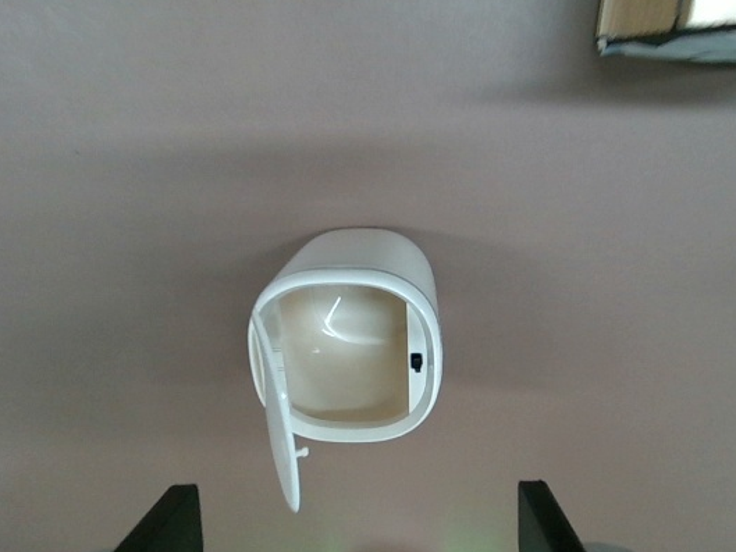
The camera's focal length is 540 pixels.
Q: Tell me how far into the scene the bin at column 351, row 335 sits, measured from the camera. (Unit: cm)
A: 49.0 cm
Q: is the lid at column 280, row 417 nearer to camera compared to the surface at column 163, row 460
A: Yes
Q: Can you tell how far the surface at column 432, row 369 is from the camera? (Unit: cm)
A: 36.2 cm
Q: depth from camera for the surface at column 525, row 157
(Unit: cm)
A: 42.3 cm
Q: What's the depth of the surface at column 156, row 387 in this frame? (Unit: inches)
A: 21.4 in
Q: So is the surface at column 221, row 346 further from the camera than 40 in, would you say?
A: No
